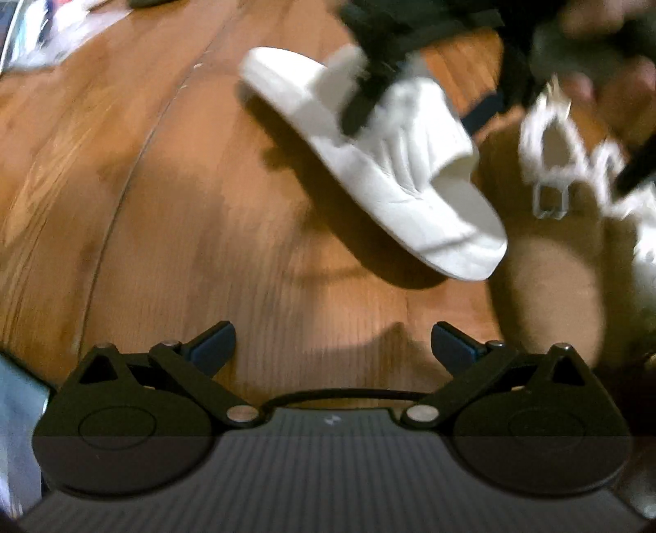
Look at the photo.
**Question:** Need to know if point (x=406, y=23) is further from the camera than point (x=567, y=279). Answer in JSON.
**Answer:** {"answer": false}

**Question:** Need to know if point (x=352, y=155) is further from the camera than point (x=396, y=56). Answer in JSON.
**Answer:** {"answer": true}

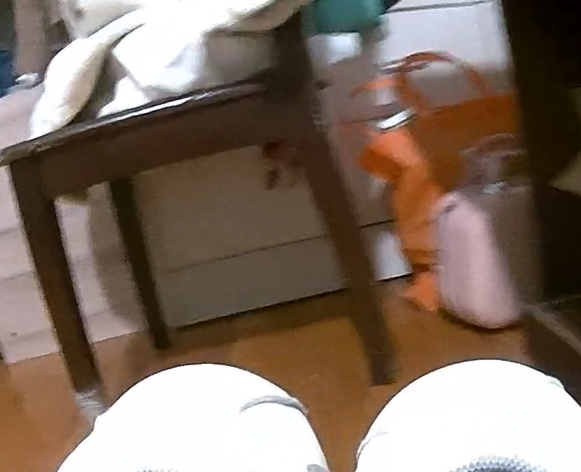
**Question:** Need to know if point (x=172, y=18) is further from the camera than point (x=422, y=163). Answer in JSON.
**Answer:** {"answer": false}

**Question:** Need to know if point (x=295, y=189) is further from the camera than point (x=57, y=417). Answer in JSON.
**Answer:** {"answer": true}

